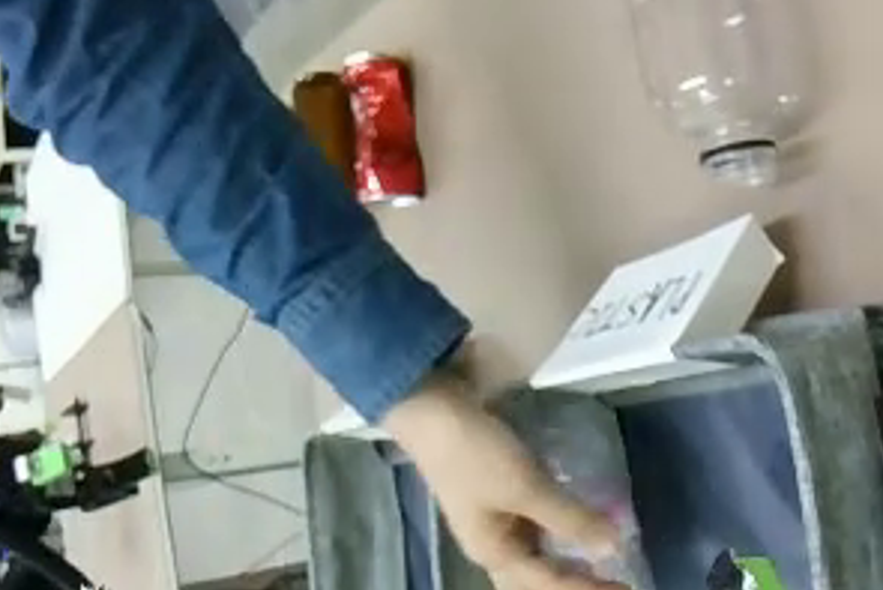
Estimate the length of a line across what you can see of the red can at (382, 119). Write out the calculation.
Physical size ≈ 12.9 cm
Endpoints: (375, 56), (392, 204)
Apparent size = sqrt((392 - 375)^2 + (204 - 56)^2) = 149 px
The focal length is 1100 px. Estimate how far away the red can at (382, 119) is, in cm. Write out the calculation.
Distance from the camera = focal length * physical size / apparent size = 1100 * 12.9 / 149 = 95.2 cm
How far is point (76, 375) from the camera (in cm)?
234.0
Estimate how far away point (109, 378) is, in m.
2.085
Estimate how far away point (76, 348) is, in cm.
231.8
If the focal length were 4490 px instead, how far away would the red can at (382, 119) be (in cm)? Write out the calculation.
Distance from the camera = focal length * physical size / apparent size = 4490 * 12.9 / 149 = 388.7 cm
